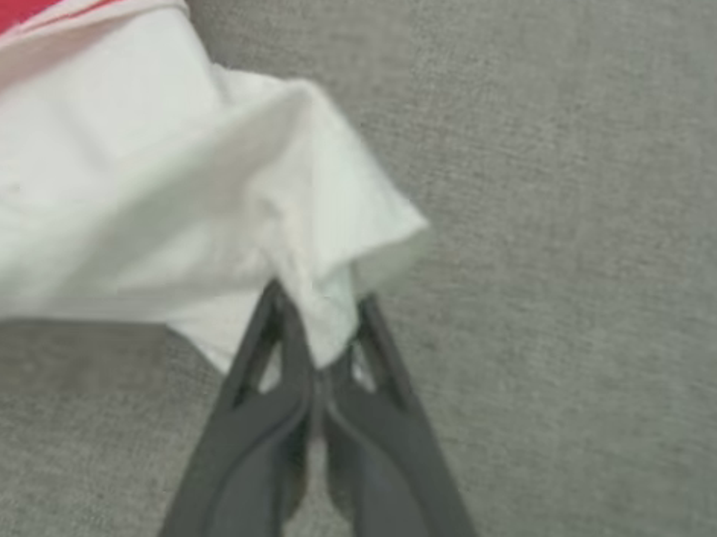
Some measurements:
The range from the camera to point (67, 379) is 161mm.
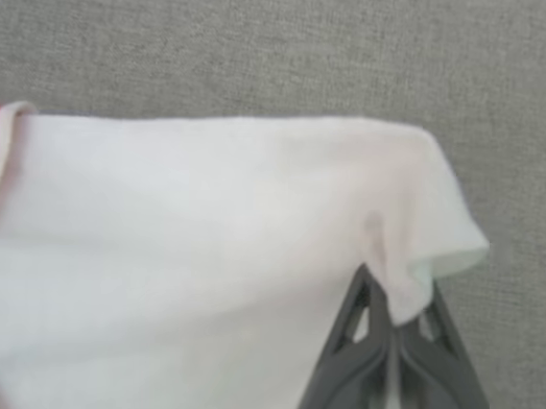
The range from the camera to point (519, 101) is 183mm.
